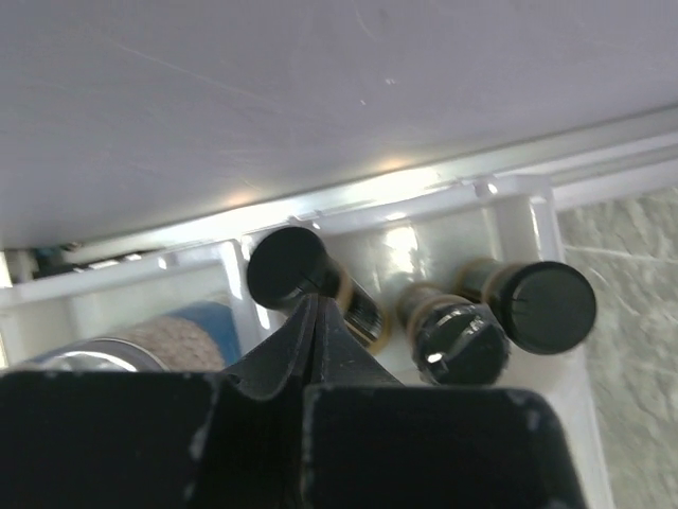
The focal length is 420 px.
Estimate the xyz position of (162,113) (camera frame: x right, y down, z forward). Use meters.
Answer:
(-0.048, -0.039, 0.112)

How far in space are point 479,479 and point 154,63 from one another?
3.67 inches

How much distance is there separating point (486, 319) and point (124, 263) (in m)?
0.18

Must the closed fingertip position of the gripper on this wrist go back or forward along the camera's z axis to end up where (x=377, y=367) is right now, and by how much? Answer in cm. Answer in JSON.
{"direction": "back", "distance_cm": 6.5}

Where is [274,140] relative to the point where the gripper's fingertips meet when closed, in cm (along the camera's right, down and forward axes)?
(-1.8, -6.3, 1.1)

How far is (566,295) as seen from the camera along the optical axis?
17.5 centimetres

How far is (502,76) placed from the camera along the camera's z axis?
0.459 ft

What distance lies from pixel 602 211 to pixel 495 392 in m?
0.30

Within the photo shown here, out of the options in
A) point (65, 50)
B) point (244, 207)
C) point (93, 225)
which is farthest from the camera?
point (244, 207)

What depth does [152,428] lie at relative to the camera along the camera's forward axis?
0.102 feet

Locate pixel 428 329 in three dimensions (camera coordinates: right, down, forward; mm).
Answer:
(39, 31, 179)

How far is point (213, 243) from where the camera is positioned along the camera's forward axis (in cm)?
21.1

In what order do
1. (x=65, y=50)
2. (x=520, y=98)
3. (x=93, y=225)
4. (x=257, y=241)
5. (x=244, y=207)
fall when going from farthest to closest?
(x=244, y=207), (x=93, y=225), (x=257, y=241), (x=520, y=98), (x=65, y=50)

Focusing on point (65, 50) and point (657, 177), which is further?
point (657, 177)

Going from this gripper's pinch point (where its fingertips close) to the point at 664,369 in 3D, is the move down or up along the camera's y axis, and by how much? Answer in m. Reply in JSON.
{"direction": "down", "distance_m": 0.059}

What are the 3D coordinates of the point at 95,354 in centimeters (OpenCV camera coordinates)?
(-8.4, 3.4, 14.3)

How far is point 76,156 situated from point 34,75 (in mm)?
56

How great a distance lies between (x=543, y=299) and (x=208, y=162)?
0.15 meters

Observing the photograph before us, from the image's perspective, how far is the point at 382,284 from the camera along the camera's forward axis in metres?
0.28

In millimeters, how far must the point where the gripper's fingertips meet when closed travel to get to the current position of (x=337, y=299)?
52

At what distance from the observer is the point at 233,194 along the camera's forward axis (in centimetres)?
26.2

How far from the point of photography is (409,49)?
10.3 cm

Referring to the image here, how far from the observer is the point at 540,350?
0.18 meters

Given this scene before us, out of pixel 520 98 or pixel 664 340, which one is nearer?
pixel 520 98

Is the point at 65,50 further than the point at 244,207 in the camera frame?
No

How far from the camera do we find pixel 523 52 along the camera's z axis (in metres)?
0.12
